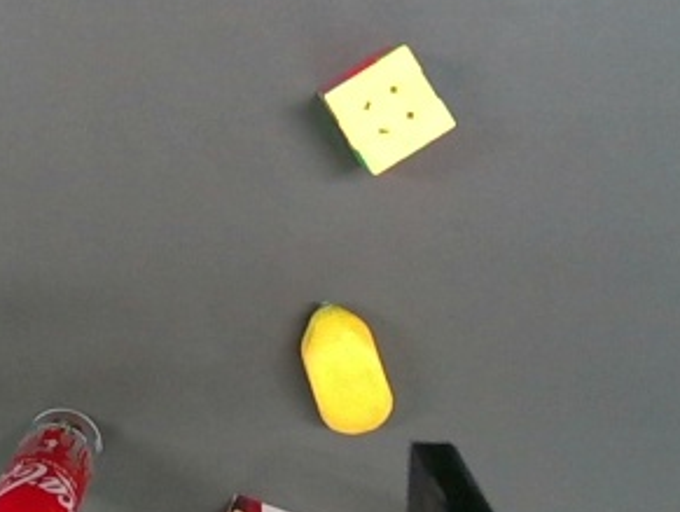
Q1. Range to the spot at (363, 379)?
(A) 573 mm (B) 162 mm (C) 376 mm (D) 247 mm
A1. (A)

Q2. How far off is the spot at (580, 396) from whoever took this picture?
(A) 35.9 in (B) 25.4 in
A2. (B)

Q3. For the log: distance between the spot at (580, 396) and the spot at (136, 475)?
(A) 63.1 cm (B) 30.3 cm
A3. (B)

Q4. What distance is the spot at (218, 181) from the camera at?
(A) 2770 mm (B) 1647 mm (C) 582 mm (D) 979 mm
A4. (C)

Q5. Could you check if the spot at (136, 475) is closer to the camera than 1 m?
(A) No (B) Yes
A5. (B)

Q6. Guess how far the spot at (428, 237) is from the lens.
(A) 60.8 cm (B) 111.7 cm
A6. (A)

